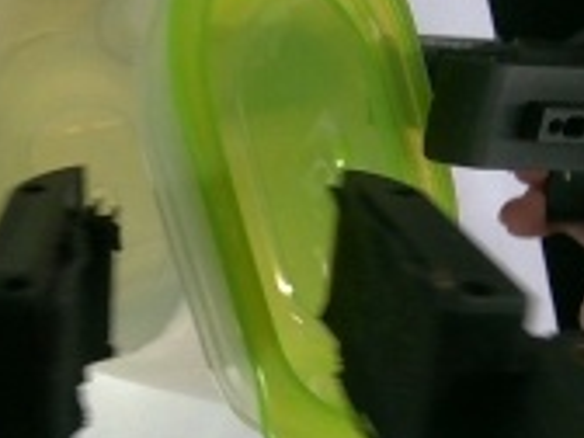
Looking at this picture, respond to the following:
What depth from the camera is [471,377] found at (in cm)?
7.7

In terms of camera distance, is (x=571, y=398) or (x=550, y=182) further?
(x=550, y=182)

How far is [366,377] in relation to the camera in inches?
3.67

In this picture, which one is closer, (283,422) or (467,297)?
(467,297)

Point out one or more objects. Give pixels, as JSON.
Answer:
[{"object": "lid", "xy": [276, 119]}]

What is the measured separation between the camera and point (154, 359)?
175 millimetres

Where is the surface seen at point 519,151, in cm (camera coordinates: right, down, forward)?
(5.4, -1.7, 20.0)

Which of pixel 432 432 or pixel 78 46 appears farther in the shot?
pixel 78 46

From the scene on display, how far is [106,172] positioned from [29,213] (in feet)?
0.26

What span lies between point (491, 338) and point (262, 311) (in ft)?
0.11

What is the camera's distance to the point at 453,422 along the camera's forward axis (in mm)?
79

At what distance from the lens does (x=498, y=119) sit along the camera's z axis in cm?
19.3

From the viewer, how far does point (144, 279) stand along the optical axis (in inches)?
6.89

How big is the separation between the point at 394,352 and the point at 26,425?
0.131ft

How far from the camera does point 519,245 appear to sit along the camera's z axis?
1.573ft

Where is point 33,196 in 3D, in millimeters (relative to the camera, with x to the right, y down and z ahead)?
(-34, -3, 96)

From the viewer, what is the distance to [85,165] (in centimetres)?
16.2
